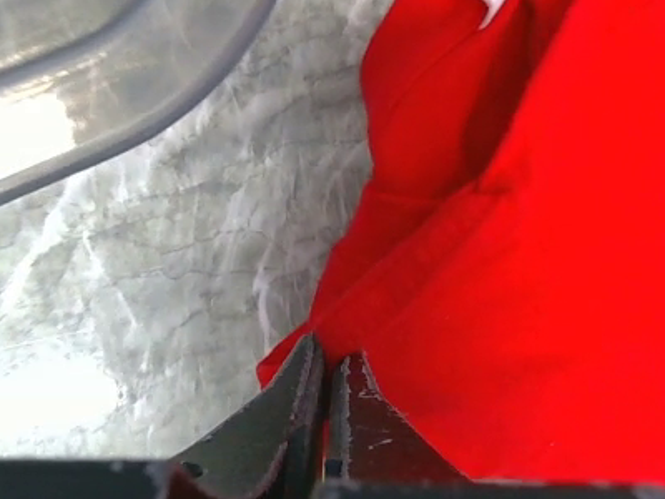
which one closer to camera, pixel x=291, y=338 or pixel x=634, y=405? pixel x=291, y=338
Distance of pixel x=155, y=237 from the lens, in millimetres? about 177 millimeters
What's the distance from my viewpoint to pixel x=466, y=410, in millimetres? about 198 millimeters
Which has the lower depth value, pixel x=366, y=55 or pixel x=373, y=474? pixel x=373, y=474
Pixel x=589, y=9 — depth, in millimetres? about 174 millimeters
